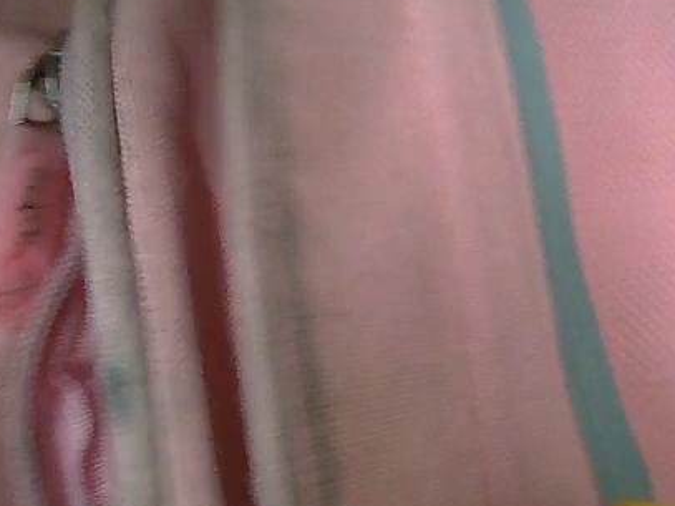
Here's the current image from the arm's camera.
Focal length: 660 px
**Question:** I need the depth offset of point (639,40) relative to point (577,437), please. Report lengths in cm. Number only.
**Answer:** 4.1

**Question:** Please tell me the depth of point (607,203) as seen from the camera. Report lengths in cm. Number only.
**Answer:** 12.3

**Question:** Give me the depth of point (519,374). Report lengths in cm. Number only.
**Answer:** 9.7

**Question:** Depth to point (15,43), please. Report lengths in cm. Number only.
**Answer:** 11.1

